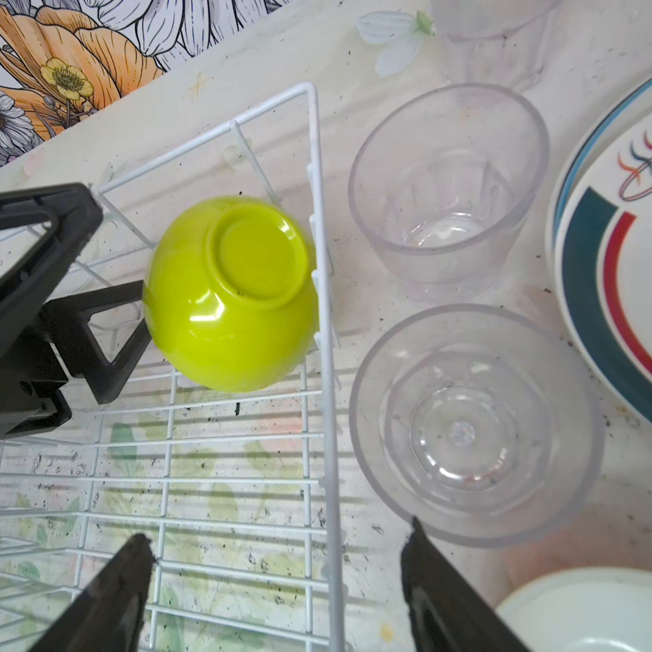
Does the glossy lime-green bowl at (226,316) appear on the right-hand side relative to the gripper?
no
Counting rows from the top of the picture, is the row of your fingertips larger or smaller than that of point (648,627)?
smaller
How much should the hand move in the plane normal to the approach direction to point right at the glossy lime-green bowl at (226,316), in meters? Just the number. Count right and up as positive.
(-0.021, 0.023)
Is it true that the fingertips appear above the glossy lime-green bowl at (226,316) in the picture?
no
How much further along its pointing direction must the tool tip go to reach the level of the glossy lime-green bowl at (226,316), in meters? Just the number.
0.094
